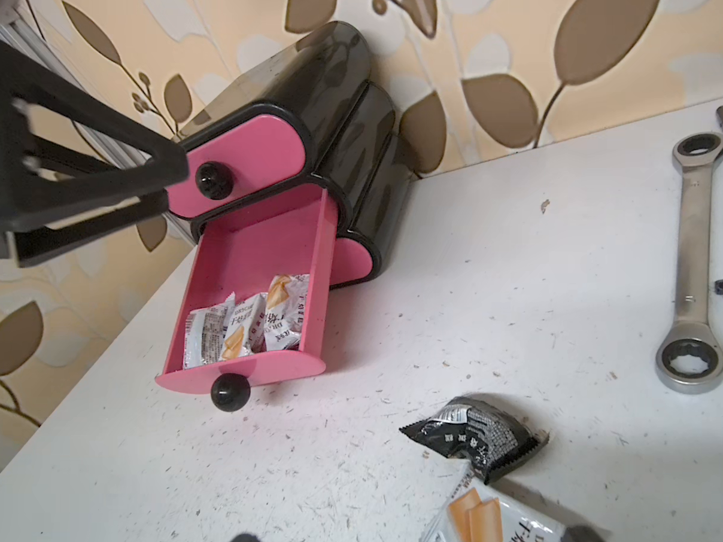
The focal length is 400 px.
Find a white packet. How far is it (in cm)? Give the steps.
Location: (289, 286)
Opposite edges: (280, 349), (289, 276)
Apparent span = √((289 - 280)² + (349 - 276)²) = 74 px
Real span ≈ 6.4 cm
Depth = focal length · real span / apparent span = 400 · 6.4 / 74 = 34.6 cm
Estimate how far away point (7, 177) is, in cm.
16.4
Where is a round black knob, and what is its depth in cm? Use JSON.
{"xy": [213, 174], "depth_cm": 35.2}
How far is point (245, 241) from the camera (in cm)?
43.0
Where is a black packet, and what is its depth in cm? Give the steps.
Location: (469, 429)
Opposite edges: (459, 458), (491, 405)
Apparent span = √((491 - 459)² + (458 - 405)²) = 62 px
Real span ≈ 3.6 cm
Depth = focal length · real span / apparent span = 400 · 3.6 / 62 = 23.2 cm
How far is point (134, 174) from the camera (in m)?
0.206
